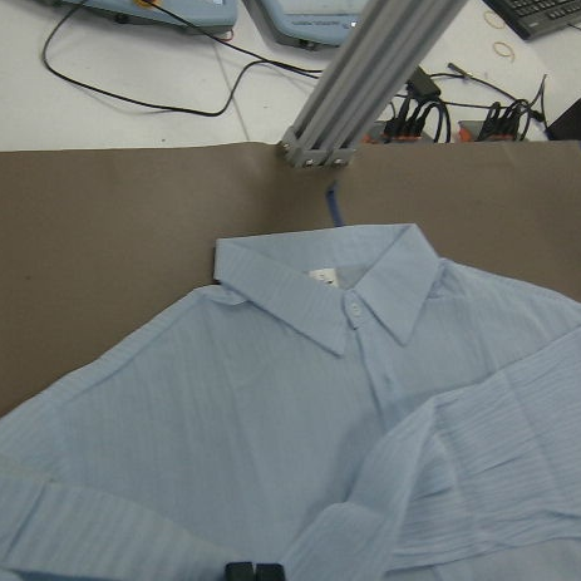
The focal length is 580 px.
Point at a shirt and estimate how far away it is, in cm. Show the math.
Location: (183, 456)
Edges: (125, 340), (293, 553)
Apparent size = √((293 - 125)² + (553 - 340)²) = 271 px
Actual size ≈ 18.2 cm
Distance = focal length × actual size / apparent size = 580 × 18.2 / 271 = 39.0 cm
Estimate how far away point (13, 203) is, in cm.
44.5
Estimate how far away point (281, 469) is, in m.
0.408
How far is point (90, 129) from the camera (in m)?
0.641
